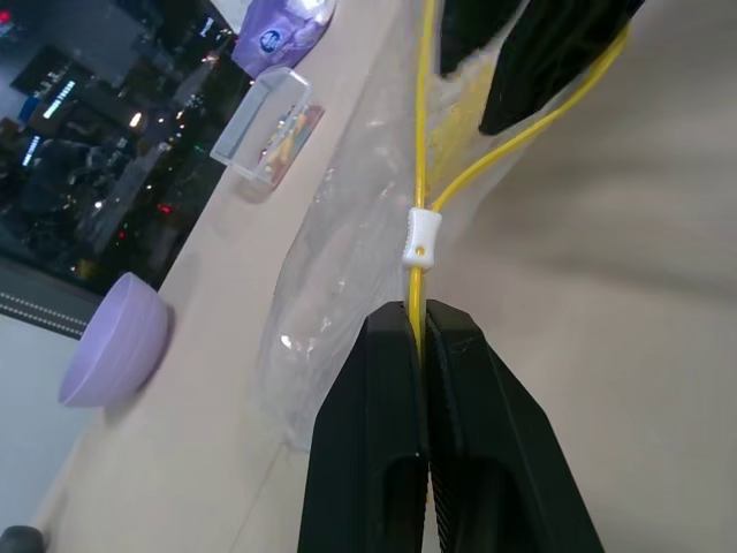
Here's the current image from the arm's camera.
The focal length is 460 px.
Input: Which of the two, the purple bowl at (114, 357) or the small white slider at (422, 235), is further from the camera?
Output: The purple bowl.
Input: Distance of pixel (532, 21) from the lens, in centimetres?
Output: Roughly 10.2 centimetres.
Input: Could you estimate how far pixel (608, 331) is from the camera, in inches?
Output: Roughly 5.1 inches.
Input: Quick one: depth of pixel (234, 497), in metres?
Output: Roughly 0.232 metres.
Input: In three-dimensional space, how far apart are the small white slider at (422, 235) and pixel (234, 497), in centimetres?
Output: Roughly 20.1 centimetres.
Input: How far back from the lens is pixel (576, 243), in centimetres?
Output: Roughly 14.9 centimetres.
